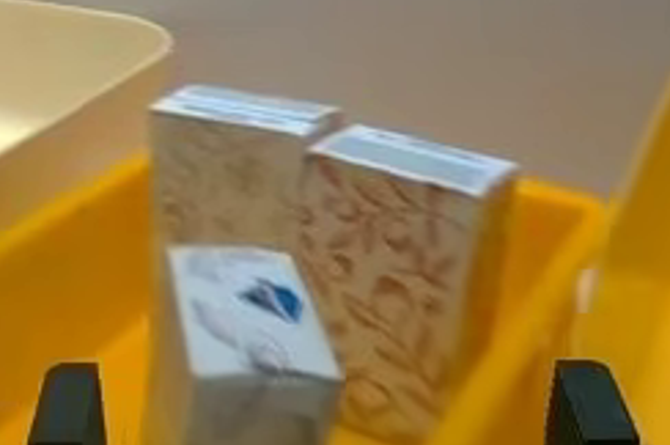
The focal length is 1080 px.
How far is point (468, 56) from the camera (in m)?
0.498
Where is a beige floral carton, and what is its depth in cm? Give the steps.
Position in the image: (402, 210)
Edges: (372, 435), (414, 139)
Size in the image = √((414 - 372)² + (435 - 139)²) = 299 px
True size ≈ 10.5 cm
Depth = focal length · true size / size in the image = 1080 · 10.5 / 299 = 37.9 cm
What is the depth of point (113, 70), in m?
0.587
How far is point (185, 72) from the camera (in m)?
0.577
